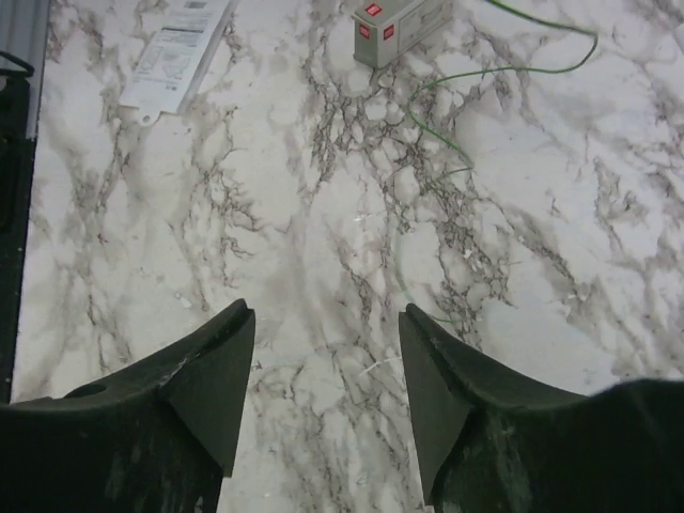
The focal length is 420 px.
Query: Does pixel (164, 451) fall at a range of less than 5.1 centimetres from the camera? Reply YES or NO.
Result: NO
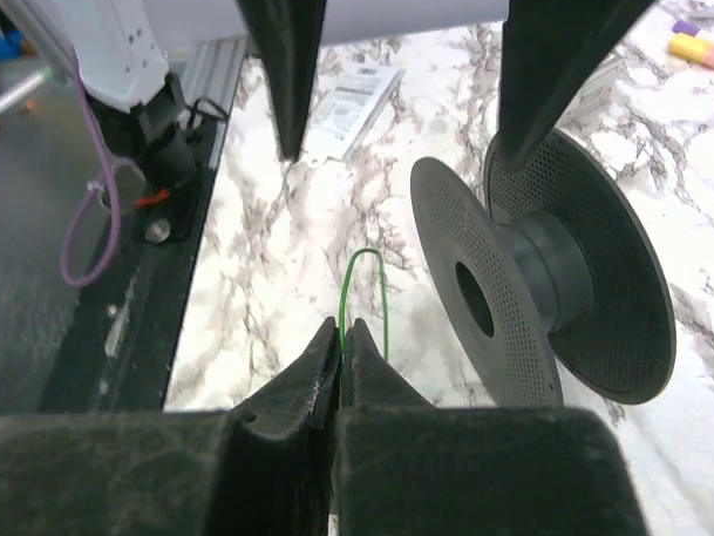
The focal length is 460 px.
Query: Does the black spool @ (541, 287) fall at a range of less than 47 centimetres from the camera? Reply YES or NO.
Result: YES
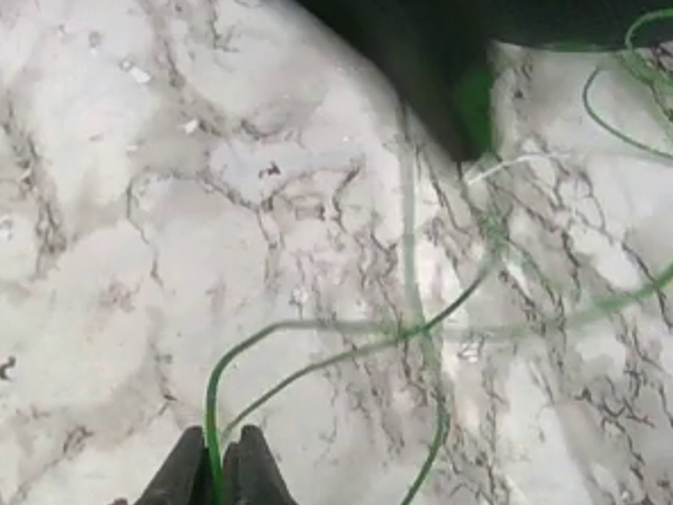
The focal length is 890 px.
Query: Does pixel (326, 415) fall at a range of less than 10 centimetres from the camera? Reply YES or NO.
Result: NO
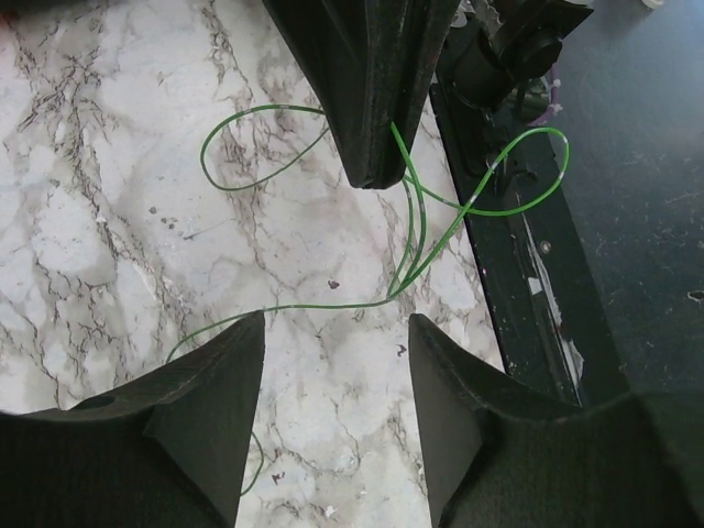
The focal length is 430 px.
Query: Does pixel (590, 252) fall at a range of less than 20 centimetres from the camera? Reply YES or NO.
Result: NO
